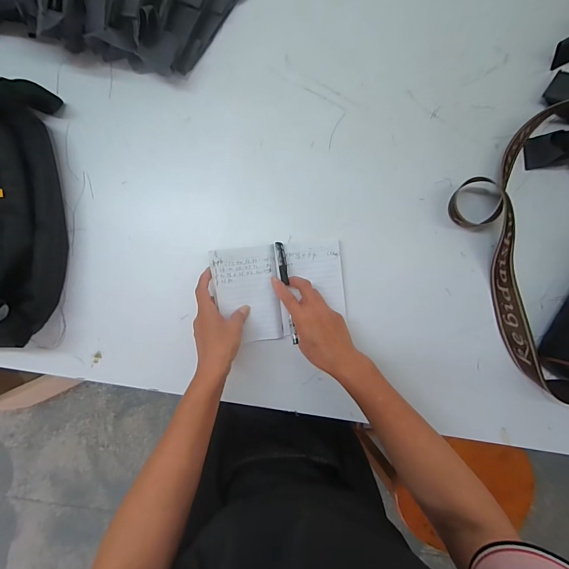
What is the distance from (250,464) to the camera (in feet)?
1.343

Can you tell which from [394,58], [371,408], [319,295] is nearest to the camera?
[371,408]

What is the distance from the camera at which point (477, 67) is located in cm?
48.7

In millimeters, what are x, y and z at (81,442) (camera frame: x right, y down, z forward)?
(-873, 681, 1360)

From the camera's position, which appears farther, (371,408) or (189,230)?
(189,230)

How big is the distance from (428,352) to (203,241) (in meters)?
0.393

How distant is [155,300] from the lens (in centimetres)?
49.1

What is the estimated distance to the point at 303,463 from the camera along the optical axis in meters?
0.416

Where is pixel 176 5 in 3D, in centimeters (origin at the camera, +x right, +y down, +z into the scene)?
(-14.6, -37.5, 42.4)

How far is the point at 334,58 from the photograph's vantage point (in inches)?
18.60

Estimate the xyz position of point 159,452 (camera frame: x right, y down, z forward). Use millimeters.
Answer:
(-126, 170, 320)

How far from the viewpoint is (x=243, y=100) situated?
0.469 m

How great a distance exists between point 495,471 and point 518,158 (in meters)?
0.594

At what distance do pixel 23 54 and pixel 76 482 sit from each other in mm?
1609

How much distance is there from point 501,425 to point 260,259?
1.487ft

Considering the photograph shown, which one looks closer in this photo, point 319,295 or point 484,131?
point 319,295

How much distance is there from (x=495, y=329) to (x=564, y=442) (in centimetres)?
20.6

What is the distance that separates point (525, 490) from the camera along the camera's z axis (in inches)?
24.88

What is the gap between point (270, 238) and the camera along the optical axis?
479mm

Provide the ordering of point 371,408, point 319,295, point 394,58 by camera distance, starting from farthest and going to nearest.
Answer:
1. point 394,58
2. point 319,295
3. point 371,408

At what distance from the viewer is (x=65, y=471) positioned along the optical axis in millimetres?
1395

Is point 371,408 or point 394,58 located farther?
point 394,58

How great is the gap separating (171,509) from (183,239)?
0.346 metres
